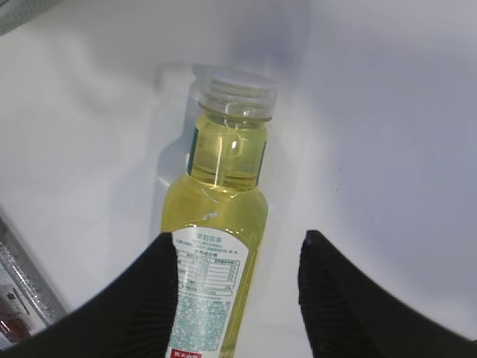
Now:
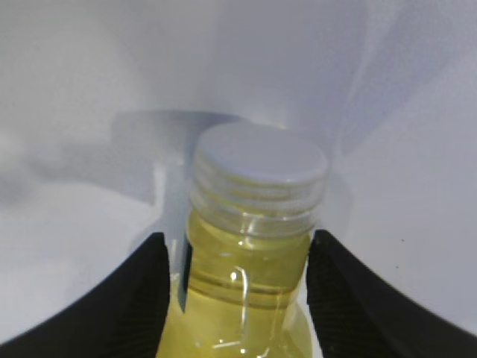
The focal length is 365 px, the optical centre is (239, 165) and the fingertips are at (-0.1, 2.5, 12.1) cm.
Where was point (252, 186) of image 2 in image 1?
[232, 86]
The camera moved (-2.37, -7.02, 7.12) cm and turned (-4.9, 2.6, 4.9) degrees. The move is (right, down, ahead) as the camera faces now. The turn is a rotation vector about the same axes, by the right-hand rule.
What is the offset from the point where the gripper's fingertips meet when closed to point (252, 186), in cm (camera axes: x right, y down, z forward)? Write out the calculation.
Same point in image 1: (232, 86)
Lens distortion: small
Corrected for the turn = (232, 86) rotated by (4.9, -2.6, -4.9) degrees = (207, 54)
Parallax in y = 54 - 186 = -132 px
Pixels from centre = 54 - 165 = -111 px
Depth = (focal length × move down - pixels from centre × move ahead) / parallax = (365 × (-7.02) - (-111) × 7.12) / (-132) = (-2562.3 - (-790.32)) / (-132) = -1771.98 / (-132) = 13.4 cm
Right of the camera = (x - centre x) × depth / focal length = (252 - 239) × 13.4 / 365 = 0.5 cm
Down from the camera = (y - centre y) × depth / focal length = (186 - 165) × 13.4 / 365 = 0.8 cm
Offset = (right, down, depth) - fingertips = (0.5, 0.8, 13.4) - (-0.1, 2.5, 12.1) = (0.6, -1.7, 1.3) cm
Is that point where the fingertips would close? no
